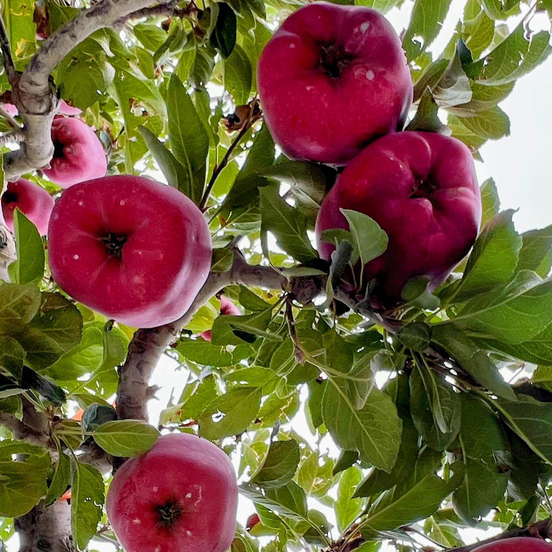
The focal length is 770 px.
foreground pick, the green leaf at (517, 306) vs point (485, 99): the green leaf at (517, 306)
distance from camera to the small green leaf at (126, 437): 16.7 in
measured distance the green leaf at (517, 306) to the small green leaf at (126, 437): 8.8 in
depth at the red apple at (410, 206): 15.7 in
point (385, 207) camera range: 15.8 in
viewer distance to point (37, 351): 16.2 in
